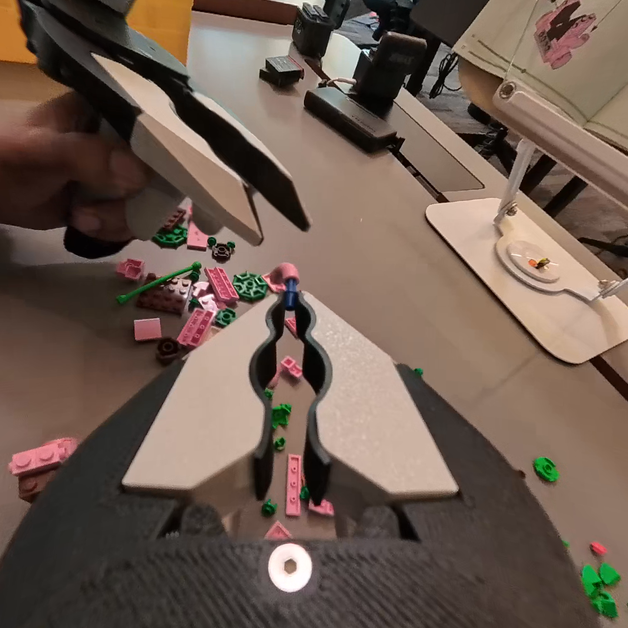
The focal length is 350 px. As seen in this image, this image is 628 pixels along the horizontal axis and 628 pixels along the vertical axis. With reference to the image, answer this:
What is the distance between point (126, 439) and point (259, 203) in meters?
0.313

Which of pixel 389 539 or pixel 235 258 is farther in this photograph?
pixel 235 258

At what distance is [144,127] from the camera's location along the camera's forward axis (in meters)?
0.132

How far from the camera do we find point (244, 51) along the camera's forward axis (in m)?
0.573

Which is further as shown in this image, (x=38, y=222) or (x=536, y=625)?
(x=38, y=222)

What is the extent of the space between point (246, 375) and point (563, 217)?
271.4 cm

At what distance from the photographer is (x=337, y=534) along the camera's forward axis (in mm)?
190

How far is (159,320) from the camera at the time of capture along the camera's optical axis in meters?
0.232

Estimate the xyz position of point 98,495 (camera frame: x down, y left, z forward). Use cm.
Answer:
(3.3, 3.9, 5.9)

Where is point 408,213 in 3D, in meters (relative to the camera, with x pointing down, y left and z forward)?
(-0.116, -0.106, 0.418)

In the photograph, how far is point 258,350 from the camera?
3.84 inches

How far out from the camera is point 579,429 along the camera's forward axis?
291 millimetres

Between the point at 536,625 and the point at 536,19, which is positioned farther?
the point at 536,19

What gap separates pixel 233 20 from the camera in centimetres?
64.6

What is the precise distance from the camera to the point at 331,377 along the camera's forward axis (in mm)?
90

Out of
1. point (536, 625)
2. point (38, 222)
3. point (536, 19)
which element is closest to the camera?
point (536, 625)

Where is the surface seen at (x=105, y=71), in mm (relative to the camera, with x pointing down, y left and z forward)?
(-97, 84, 138)

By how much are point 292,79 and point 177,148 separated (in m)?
0.479

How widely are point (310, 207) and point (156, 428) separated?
12.95 inches

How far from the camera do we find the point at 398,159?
0.508m

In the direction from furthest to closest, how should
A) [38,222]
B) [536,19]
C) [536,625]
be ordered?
[536,19]
[38,222]
[536,625]

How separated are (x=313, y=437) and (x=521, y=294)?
1.221ft

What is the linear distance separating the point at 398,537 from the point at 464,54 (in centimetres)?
38.8
